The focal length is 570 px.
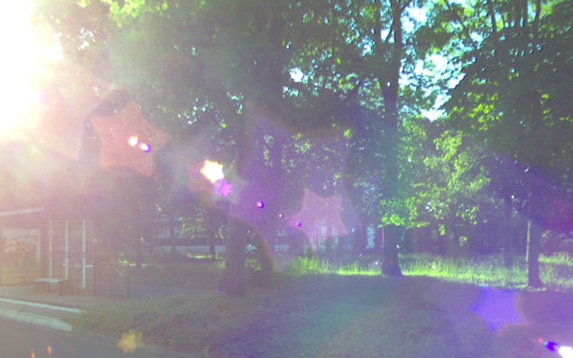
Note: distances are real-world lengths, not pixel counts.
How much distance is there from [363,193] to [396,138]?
2597 mm

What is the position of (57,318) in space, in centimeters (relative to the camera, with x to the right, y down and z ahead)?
(-499, 300, 1272)

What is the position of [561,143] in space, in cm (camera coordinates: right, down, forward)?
(419, -53, 843)

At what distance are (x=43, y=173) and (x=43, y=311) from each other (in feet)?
35.5

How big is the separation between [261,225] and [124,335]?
1240 cm

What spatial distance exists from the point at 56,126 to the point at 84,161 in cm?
440

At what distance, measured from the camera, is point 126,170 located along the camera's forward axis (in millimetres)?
25700

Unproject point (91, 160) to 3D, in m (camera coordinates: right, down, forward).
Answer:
(-8.33, -0.71, 25.59)

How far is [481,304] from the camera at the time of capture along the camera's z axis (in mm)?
11806

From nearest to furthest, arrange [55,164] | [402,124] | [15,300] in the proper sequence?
[402,124]
[15,300]
[55,164]

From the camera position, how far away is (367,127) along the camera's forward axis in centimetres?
1526

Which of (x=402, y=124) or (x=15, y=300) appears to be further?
(x=15, y=300)

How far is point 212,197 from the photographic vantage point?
21490 mm

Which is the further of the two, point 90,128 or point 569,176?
point 90,128

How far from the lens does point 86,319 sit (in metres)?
11.4

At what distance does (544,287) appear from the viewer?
46.9 ft

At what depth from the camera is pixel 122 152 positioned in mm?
22248

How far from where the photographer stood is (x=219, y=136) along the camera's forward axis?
20190 millimetres

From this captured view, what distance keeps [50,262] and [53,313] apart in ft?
17.8

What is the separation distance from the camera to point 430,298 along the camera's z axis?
1437 cm

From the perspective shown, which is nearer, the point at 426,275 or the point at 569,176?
the point at 569,176

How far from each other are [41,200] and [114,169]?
17.4 ft

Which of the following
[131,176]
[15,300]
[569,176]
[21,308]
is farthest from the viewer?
[131,176]
